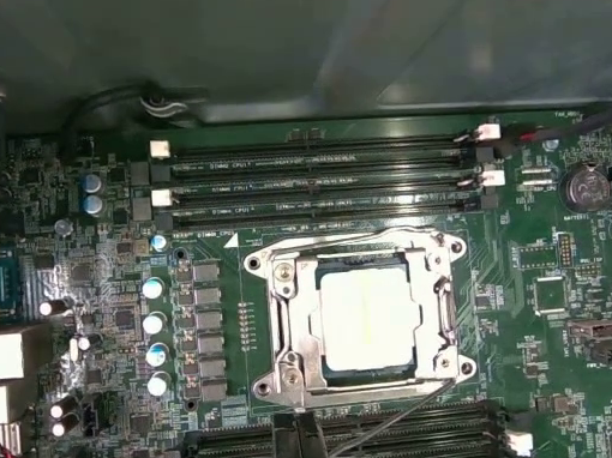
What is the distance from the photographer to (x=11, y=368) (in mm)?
167

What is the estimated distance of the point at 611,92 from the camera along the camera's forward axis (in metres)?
0.225

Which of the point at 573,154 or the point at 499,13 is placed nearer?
the point at 499,13

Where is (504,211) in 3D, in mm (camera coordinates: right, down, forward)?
(93, -8, 230)

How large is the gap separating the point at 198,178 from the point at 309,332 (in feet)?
0.271

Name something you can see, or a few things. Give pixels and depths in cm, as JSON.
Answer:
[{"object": "silvery cpu cover", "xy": [292, 324], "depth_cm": 20.6}]

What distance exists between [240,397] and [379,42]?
153 millimetres

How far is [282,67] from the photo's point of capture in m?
0.167

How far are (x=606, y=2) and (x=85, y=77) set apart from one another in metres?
0.158

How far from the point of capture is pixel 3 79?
14.6 centimetres

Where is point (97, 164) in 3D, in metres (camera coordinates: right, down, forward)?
(-0.092, -0.028, 0.203)

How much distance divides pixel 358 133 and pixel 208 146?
0.069 metres

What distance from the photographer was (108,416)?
19.8 centimetres

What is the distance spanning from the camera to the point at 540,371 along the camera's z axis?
0.748ft

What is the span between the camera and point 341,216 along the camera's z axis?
0.216m

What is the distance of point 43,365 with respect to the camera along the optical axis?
18.7 centimetres

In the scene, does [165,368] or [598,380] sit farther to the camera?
[598,380]

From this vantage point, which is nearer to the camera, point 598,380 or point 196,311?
point 196,311
